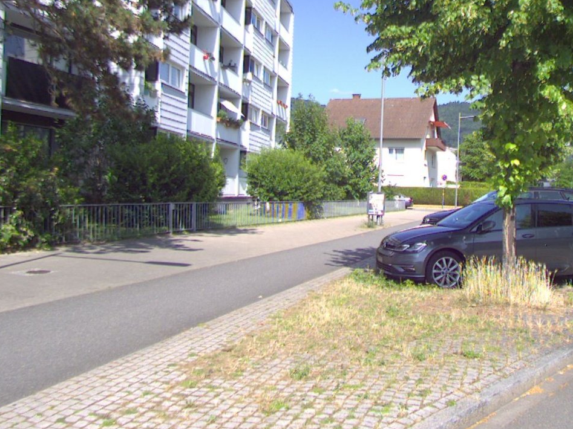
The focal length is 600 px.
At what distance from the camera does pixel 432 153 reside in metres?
67.2

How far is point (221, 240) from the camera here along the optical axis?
1472 centimetres

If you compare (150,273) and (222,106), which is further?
(222,106)

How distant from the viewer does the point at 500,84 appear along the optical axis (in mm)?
7319

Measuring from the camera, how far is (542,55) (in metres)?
6.70

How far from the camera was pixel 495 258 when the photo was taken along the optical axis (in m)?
8.03

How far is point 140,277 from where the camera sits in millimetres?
8972

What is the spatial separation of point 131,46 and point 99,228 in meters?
6.65

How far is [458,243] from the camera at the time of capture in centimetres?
942

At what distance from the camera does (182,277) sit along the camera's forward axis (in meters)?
9.20

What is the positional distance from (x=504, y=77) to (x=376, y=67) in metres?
1.62

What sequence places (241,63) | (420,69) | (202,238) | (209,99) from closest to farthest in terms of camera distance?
(420,69) → (202,238) → (209,99) → (241,63)

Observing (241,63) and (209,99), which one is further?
(241,63)

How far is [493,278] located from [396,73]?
2863 mm

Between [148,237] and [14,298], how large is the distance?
7.41 m

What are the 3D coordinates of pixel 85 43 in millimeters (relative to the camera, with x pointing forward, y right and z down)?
(10640, -3506, -2881)

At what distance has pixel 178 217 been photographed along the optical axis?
16993 millimetres

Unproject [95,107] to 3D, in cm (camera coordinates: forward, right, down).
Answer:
(1452, -451, -246)

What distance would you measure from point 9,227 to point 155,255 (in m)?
2.50

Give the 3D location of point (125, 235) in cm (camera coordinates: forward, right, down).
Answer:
(1416, -369, 47)

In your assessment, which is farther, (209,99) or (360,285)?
(209,99)

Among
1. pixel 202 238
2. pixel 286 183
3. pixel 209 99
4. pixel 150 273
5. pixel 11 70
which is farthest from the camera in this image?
pixel 209 99

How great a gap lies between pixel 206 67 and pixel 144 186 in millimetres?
12672
